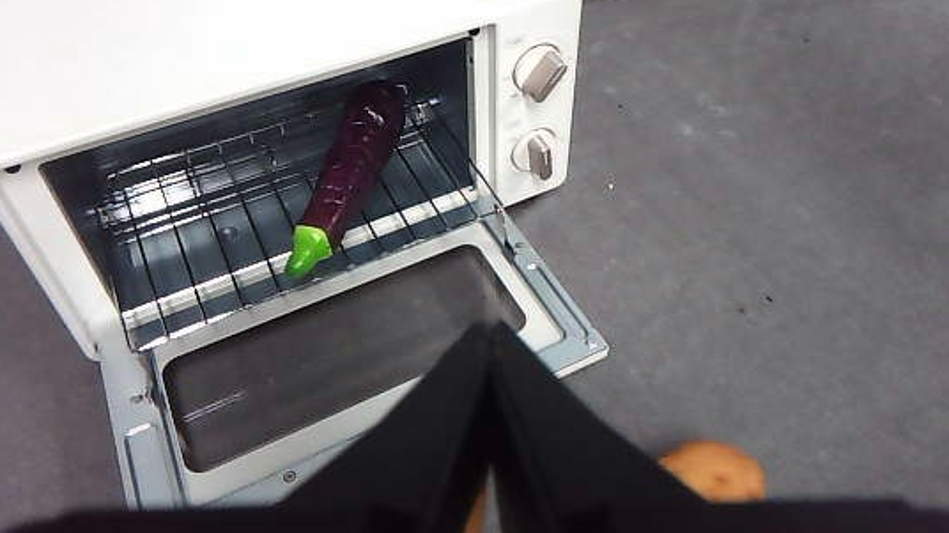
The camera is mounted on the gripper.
Prompt: How far are the tips of the gripper jaws from the eggplant?
[A] 0.190m
[B] 0.417m
Response: [B] 0.417m

